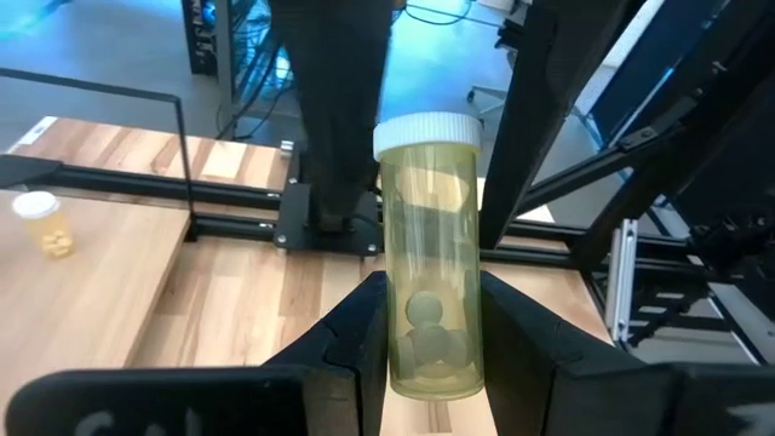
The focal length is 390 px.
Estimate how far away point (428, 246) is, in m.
0.089
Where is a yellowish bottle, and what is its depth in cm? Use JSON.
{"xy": [426, 143], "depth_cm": 8.7}
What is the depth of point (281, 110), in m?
2.108
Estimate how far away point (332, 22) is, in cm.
8.8
